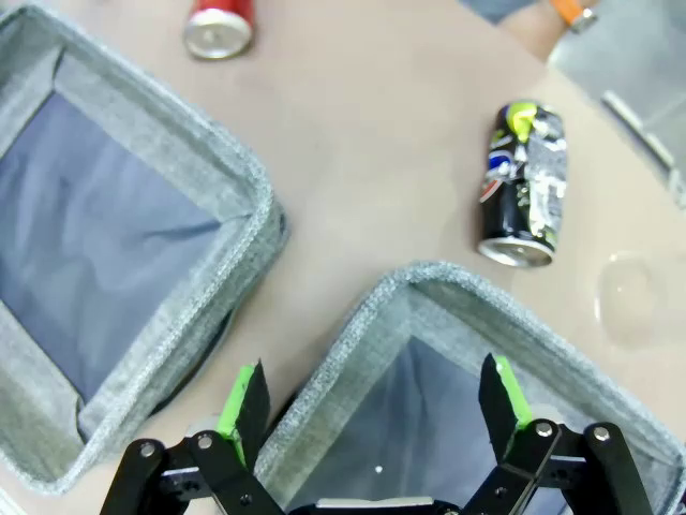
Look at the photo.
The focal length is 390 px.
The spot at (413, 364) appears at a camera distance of 24.1 centimetres.
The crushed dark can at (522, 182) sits 23.0 centimetres from the camera.
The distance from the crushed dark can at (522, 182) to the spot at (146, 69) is 29.1 centimetres.
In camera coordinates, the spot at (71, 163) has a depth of 23.8 centimetres.
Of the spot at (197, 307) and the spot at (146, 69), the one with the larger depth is the spot at (146, 69).
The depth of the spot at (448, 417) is 24.0 centimetres.
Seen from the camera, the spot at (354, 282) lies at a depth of 25.2 centimetres.
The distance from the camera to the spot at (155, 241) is 23.8 centimetres.
